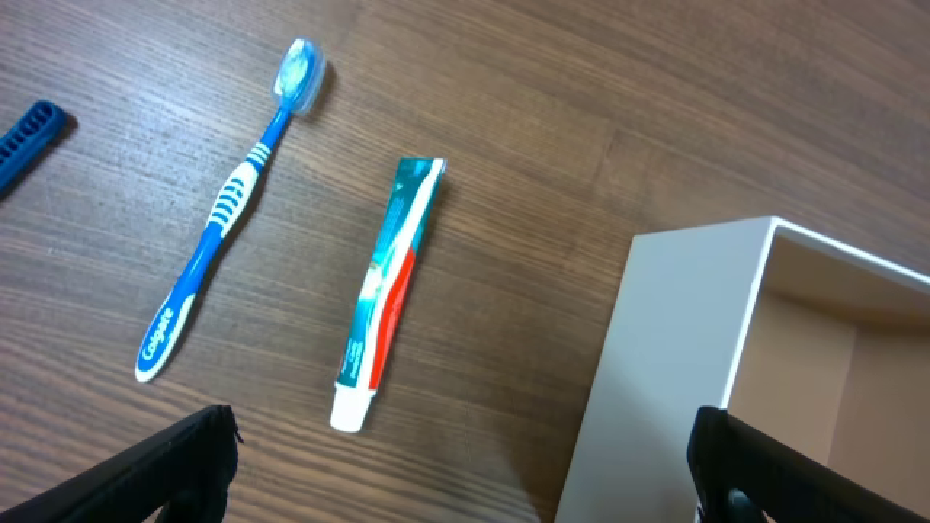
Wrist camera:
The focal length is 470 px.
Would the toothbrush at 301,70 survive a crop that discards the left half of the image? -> no
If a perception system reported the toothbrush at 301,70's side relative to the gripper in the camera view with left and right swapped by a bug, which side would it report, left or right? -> right
